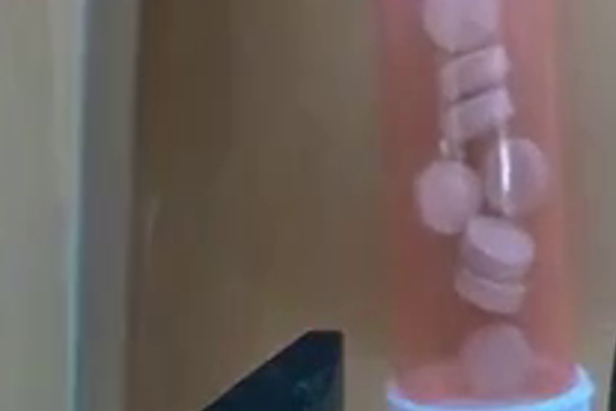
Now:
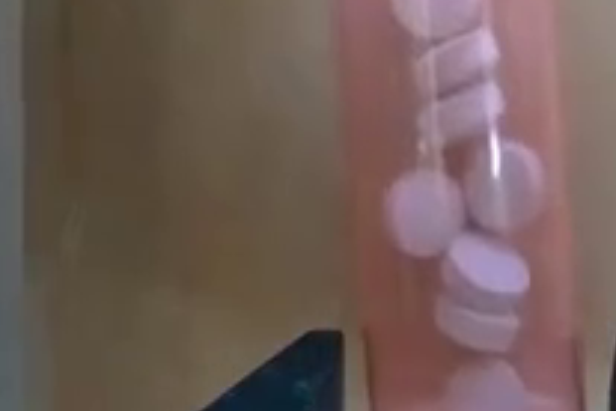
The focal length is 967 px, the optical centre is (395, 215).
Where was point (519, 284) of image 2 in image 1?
[524, 256]
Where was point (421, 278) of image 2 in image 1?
[443, 251]
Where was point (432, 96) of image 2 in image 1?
[454, 100]
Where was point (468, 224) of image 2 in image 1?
[483, 207]
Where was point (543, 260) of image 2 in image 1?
[545, 237]
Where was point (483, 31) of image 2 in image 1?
[497, 46]
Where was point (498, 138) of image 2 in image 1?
[507, 135]
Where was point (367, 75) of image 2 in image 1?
[403, 82]
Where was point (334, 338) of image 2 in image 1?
on the gripper
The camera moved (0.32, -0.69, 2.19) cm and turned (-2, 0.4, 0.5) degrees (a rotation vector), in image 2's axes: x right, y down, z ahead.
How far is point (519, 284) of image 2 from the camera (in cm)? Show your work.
In image 1: (524, 256)
Lens distortion: small
Corrected for the turn = (524, 256) rotated by (2, -0.4, -0.5) degrees = (517, 221)
Disparity in y = 221 - 284 = -63 px
Pixels from centre = 221 - 215 = 6 px
Depth = (focal length * move down - pixels from centre * move ahead) / disparity = (967 * (-0.69) - 6 * 2.19) / (-63) = (-667.23 - 13.14) / (-63) = -680.37 / (-63) = 10.8 cm
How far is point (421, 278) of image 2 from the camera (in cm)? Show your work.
In image 1: (443, 251)
Lens distortion: small
Corrected for the turn = (443, 251) rotated by (2, -0.4, -0.5) degrees = (436, 217)
Disparity in y = 217 - 278 = -61 px
Pixels from centre = 217 - 215 = 2 px
Depth = (focal length * move down - pixels from centre * move ahead) / disparity = (967 * (-0.69) - 2 * 2.19) / (-61) = (-667.23 - 4.38) / (-61) = -671.61 / (-61) = 11.0 cm
